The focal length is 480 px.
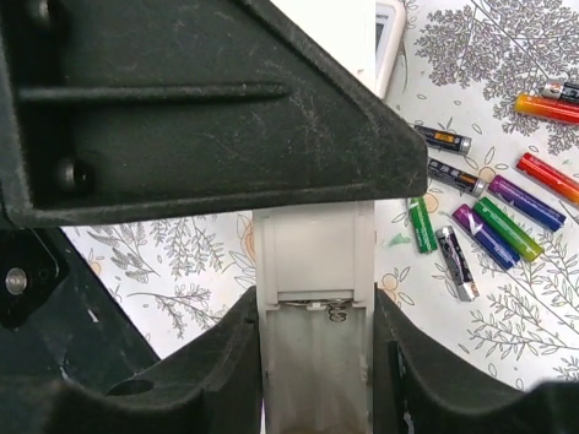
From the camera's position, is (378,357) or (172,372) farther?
(378,357)

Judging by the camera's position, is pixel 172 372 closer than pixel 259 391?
Yes

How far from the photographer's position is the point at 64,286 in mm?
365

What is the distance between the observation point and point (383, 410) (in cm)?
11.8

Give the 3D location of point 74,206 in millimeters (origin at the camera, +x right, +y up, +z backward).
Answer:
(-41, 2, -94)

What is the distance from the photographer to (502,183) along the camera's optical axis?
0.833 feet

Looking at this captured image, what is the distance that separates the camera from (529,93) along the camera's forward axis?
10.35 inches

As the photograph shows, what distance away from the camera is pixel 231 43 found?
9.7 cm

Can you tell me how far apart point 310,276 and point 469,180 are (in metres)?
0.176

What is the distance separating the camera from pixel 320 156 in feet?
0.333

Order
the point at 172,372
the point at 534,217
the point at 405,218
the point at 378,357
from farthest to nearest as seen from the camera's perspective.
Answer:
the point at 405,218 → the point at 534,217 → the point at 378,357 → the point at 172,372

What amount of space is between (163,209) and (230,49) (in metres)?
0.034

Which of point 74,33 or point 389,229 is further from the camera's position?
point 389,229

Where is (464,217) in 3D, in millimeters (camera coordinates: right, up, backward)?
(96, 0, -259)

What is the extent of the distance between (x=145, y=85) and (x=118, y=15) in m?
0.014

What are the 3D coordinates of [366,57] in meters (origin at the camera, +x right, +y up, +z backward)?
(0.017, 0.034, -0.104)

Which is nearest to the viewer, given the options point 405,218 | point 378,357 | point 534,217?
point 378,357

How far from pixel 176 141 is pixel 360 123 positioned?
0.038 metres

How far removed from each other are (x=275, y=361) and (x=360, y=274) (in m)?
0.032

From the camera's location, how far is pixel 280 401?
0.126 meters

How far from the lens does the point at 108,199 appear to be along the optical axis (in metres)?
0.099

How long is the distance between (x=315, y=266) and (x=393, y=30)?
20.3cm

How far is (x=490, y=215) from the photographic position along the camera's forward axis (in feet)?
0.836
